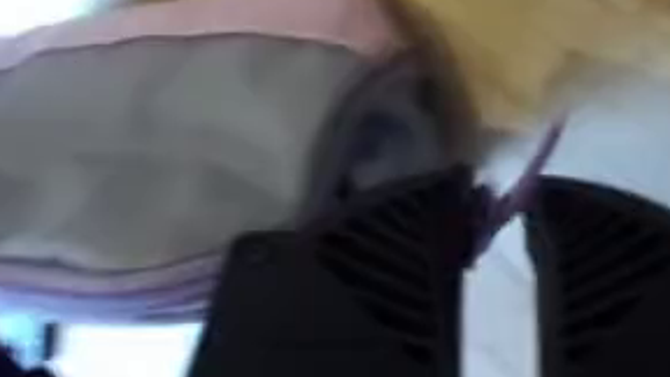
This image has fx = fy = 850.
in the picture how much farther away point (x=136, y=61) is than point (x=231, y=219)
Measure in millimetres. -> 49 millimetres
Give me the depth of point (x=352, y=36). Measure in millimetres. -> 235 millimetres
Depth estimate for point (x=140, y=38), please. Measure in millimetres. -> 285 millimetres
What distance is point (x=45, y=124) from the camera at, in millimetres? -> 284 millimetres
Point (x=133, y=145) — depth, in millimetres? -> 254 millimetres
